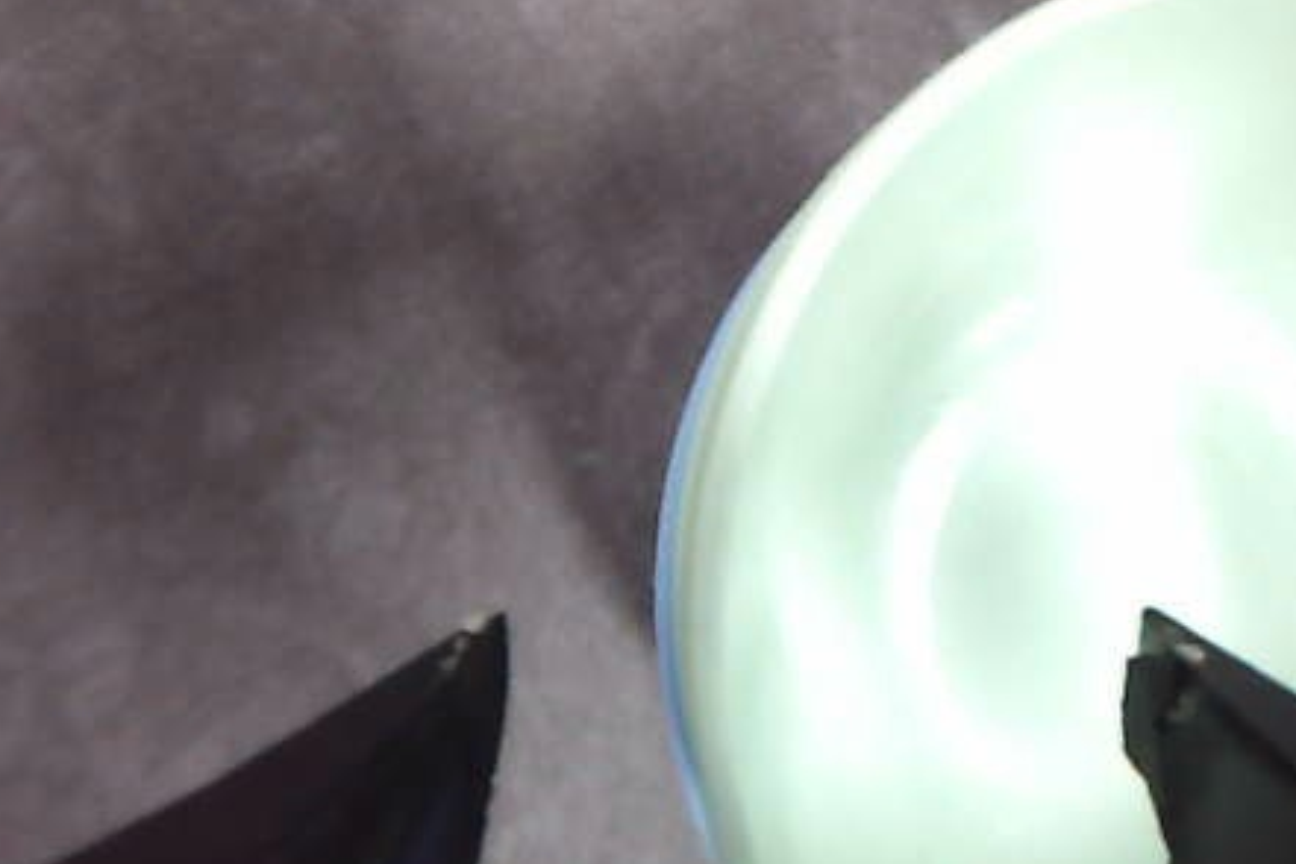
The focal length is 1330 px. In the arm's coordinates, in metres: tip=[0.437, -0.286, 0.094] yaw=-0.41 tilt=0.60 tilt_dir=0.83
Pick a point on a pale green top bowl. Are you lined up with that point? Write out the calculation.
Pale green top bowl: at (1238, 536)
Spot straight below the gripper: (769, 661)
Error right in the picture ~ 0.087 m
Error up in the picture ~ 0.020 m
Picture right, in the arm's axes = (cos(yaw), sin(yaw)) = (cos(-0.41), sin(-0.41)) = (0.917, -0.399)
Picture up, in the arm's axes = (-sin(yaw), cos(yaw)) = (0.399, 0.917)
Move = error right * picture right + error up * picture up = 0.087 * (0.917, -0.399) + 0.020 * (0.399, 0.917) = (0.088, -0.016) m
Target = tip + move = (0.437, -0.286) + (0.088, -0.016) = (0.525, -0.302) m
Length of the move = sqrt(0.088**2 + (-0.016)**2) = 0.089 m
Lined up (within 0.02 m)? 0.089 >= 0.02, so no
